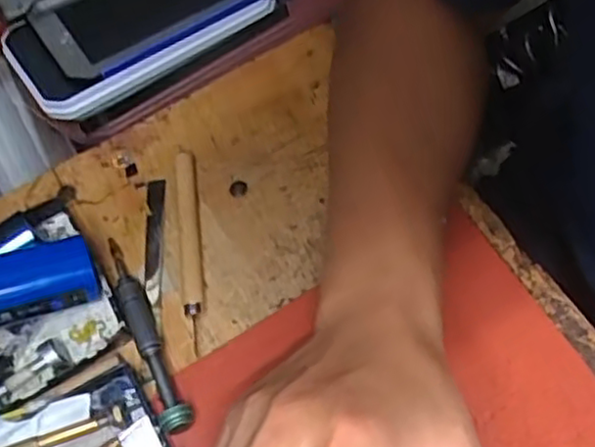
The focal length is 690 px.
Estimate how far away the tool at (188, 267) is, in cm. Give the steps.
Edge pixels: (186, 151), (196, 358)
Actual size parallel to the image plane ≈ 12.2 cm
Size in pixels = √((196 − 186)² + (358 − 151)²) = 207 px
Depth = focal length × actual size / size in pixels = 690 × 12.2 / 207 = 40.7 cm
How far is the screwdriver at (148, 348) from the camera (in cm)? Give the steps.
Edge pixels: (112, 238), (181, 432)
Actual size parallel to the image plane ≈ 11.4 cm
Size in pixels = √((181 − 112)² + (432 − 238)²) = 206 px
Depth = focal length × actual size / size in pixels = 690 × 11.4 / 206 = 38.2 cm
